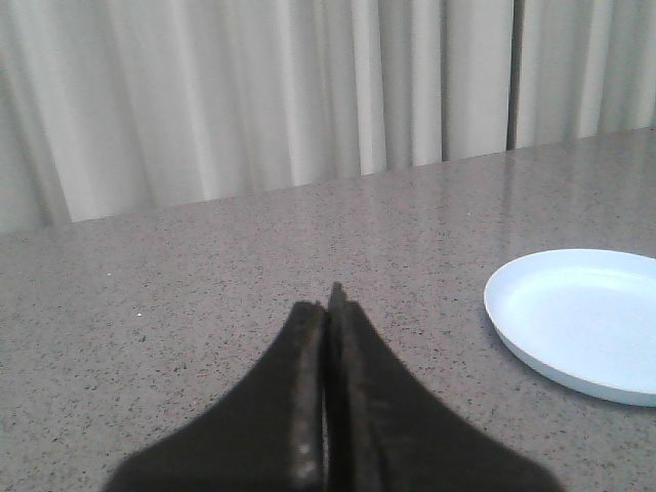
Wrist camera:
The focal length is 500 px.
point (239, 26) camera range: 26.5 in.
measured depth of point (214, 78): 26.9 in.
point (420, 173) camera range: 29.8 in.
